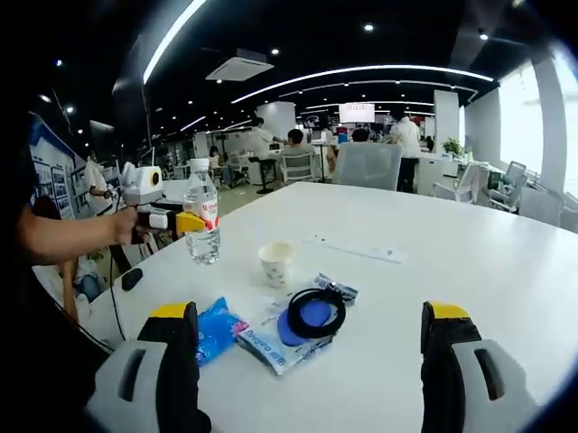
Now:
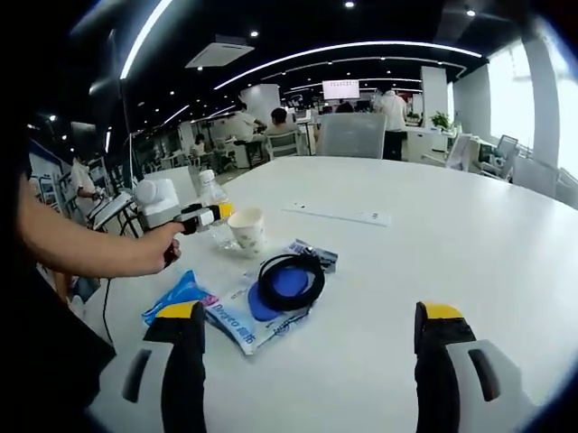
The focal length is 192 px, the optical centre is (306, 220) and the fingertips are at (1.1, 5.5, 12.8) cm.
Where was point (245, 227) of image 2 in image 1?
[275, 262]
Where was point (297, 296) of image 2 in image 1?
[322, 326]
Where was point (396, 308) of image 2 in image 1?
[405, 338]
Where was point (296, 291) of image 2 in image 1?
[321, 321]
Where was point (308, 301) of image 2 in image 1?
[331, 330]
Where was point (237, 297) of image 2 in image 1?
[266, 324]
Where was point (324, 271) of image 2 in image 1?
[345, 304]
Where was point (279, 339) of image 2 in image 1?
[306, 363]
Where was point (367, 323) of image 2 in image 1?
[381, 350]
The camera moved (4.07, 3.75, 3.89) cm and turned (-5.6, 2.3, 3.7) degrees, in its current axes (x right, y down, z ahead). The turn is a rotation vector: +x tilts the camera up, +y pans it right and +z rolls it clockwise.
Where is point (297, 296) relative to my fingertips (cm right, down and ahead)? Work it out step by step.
Match in image 1: (322, 326)
Lens distortion: too large to triangulate
Depth by eye ~ 26.6 cm
Right of the camera ~ -1.3 cm
Down from the camera ~ 11.1 cm
Offset = (right, down, depth) - fingertips = (-1.3, 11.1, 26.6) - (1.1, 5.5, 12.8) = (-2.4, 5.6, 13.8) cm
Between the fingers? no
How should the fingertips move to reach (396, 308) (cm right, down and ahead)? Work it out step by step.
Match in image 1: (405, 338)
Lens distortion: too large to triangulate
Depth by eye ~ 23.9 cm
Right of the camera ~ 13.2 cm
Down from the camera ~ 12.9 cm
Offset = (right, down, depth) - fingertips = (13.2, 12.9, 23.9) - (1.1, 5.5, 12.8) = (12.1, 7.4, 11.1) cm
Between the fingers? no
